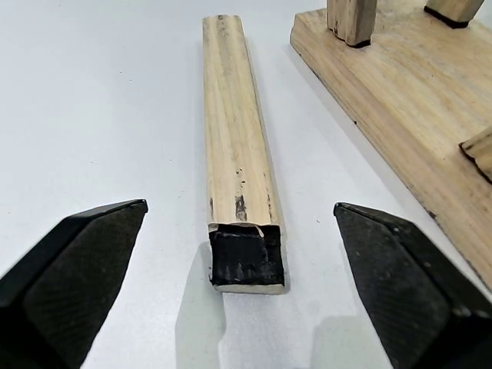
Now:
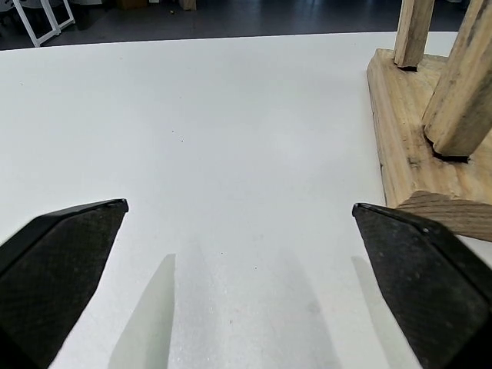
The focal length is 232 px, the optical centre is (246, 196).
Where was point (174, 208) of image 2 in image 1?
[137, 137]
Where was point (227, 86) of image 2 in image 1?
[170, 21]
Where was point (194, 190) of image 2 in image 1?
[152, 121]
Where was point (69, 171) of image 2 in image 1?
[45, 121]
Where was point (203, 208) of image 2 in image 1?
[160, 134]
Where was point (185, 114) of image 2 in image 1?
[134, 55]
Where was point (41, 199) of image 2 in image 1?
[30, 146]
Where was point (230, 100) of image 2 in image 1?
[174, 36]
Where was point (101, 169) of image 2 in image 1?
[71, 116]
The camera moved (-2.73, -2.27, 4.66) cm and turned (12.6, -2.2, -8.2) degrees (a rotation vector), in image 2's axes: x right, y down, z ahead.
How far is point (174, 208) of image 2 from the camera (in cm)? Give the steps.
In image 1: (137, 137)
Lens distortion: small
Corrected for the turn = (137, 137) rotated by (-12.6, 2.2, 8.2) degrees = (157, 176)
Parallax in y = 176 - 208 = -32 px
Pixels from centre = 176 - 196 = -20 px
Depth = (focal length * move down - pixels from centre * move ahead) / parallax = (232 * (-2.27) - (-20) * 4.66) / (-32) = (-526.64 - (-93.2)) / (-32) = -433.44 / (-32) = 13.5 cm
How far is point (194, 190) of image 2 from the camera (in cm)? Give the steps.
In image 1: (152, 121)
Lens distortion: small
Corrected for the turn = (152, 121) rotated by (-12.6, 2.2, 8.2) degrees = (174, 164)
Parallax in y = 164 - 190 = -26 px
Pixels from centre = 164 - 196 = -32 px
Depth = (focal length * move down - pixels from centre * move ahead) / parallax = (232 * (-2.27) - (-32) * 4.66) / (-26) = (-526.64 - (-149.12)) / (-26) = -377.52 / (-26) = 14.5 cm
